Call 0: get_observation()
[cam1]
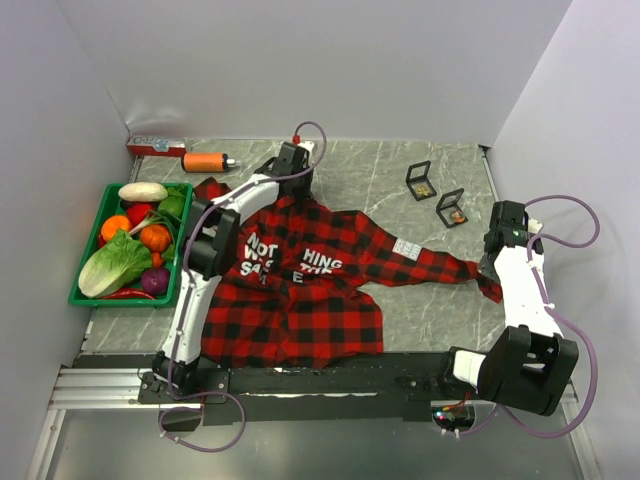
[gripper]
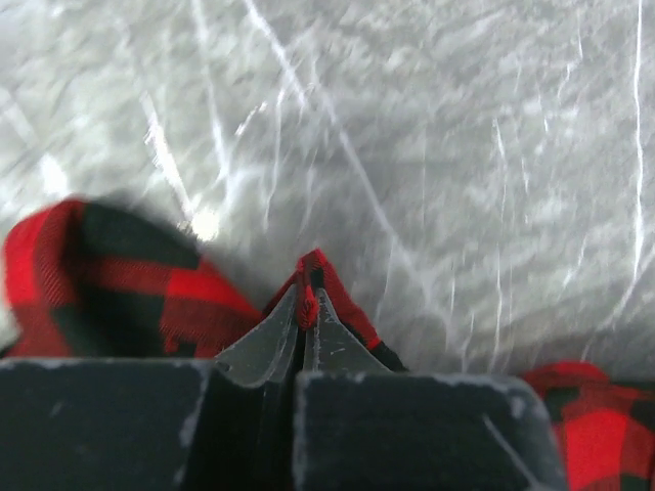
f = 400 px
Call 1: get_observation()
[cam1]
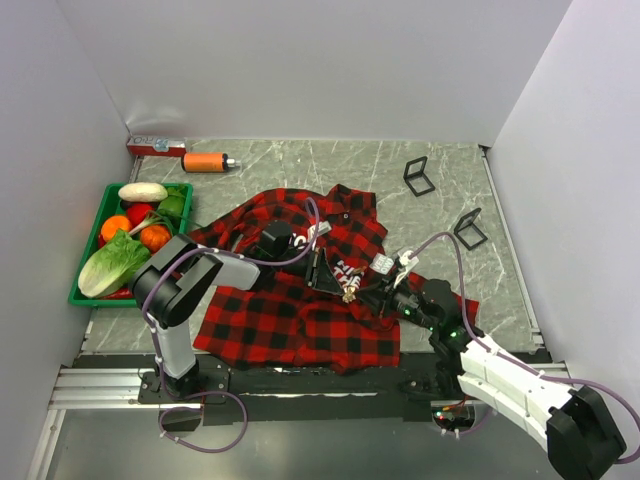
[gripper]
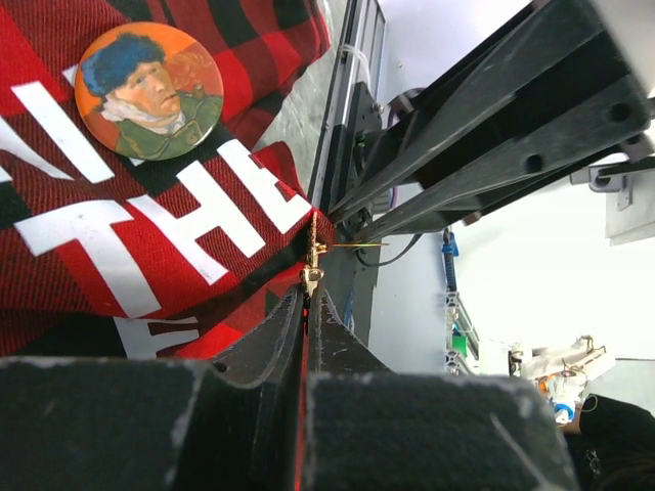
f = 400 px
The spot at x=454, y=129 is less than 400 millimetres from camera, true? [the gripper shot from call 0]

Yep.

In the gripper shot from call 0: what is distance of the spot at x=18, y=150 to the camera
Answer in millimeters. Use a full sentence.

The camera's distance to the spot at x=18, y=150 comes out to 144 millimetres.

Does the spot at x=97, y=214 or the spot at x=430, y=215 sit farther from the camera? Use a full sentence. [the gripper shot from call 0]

Of the spot at x=97, y=214 and the spot at x=430, y=215, the one sitting further away is the spot at x=430, y=215.

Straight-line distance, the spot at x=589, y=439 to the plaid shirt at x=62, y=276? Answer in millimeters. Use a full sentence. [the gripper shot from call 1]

The plaid shirt at x=62, y=276 lies at a distance from the spot at x=589, y=439 of about 967 millimetres.

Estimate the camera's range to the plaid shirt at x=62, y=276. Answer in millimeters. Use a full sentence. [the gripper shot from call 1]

From the lens, the plaid shirt at x=62, y=276 is about 103 millimetres away.

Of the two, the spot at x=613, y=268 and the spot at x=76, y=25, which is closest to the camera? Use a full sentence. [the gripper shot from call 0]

From the camera's viewpoint, the closer of the spot at x=613, y=268 and the spot at x=76, y=25 is the spot at x=76, y=25.

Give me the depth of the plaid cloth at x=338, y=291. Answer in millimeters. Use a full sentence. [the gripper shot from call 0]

Along the camera's viewing axis, the plaid cloth at x=338, y=291 is 164 millimetres out.

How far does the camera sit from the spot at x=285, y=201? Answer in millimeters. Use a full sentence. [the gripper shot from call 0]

The camera is separated from the spot at x=285, y=201 by 164 millimetres.

